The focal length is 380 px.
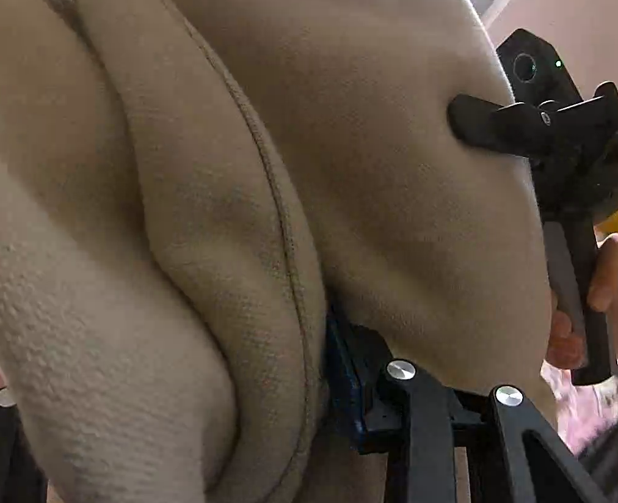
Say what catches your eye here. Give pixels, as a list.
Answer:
- large beige knit garment (203, 144)

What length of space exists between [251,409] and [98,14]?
0.367 feet

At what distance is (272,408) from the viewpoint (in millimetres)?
92

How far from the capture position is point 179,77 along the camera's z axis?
79 mm

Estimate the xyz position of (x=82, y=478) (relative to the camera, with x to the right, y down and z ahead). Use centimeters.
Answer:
(-3.8, 4.3, 5.0)

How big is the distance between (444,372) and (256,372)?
0.065 meters

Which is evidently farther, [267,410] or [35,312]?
[267,410]

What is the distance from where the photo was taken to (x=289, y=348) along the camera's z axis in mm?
94

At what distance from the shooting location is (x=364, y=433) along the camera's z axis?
8.3 centimetres

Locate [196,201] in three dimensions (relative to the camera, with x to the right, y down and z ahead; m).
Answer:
(-0.026, -0.011, 0.084)

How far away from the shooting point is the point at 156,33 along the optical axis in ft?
0.253

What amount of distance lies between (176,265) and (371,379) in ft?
0.192

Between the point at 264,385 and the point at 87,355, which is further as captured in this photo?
the point at 264,385

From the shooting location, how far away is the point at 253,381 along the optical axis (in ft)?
0.297

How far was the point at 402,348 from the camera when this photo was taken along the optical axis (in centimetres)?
11.7

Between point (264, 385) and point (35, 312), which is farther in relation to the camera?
point (264, 385)

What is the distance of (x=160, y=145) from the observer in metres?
0.079

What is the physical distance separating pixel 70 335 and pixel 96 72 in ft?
0.213
